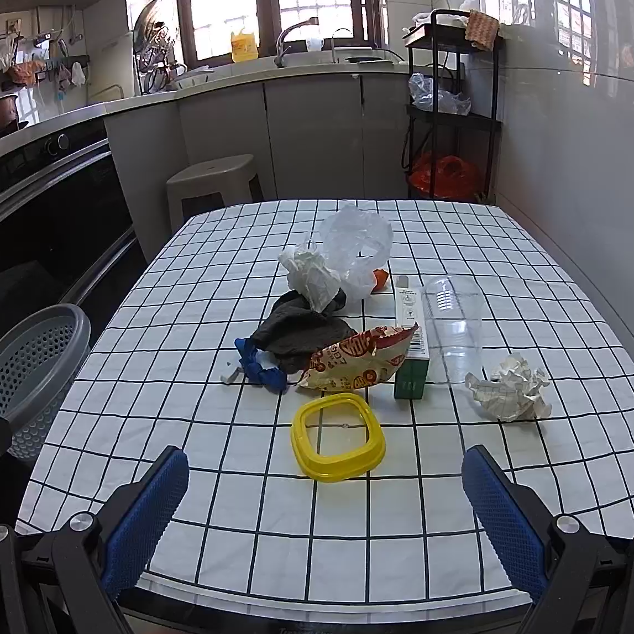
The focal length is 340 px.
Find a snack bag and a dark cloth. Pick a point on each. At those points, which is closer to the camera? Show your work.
Snack bag: at (365, 359), depth ≈ 25.8 cm
Dark cloth: at (294, 331), depth ≈ 33.0 cm
Comparison: 25.8 < 33.0
Closer to the camera: snack bag
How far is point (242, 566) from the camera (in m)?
0.198
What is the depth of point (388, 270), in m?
0.441
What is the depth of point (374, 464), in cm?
24.6
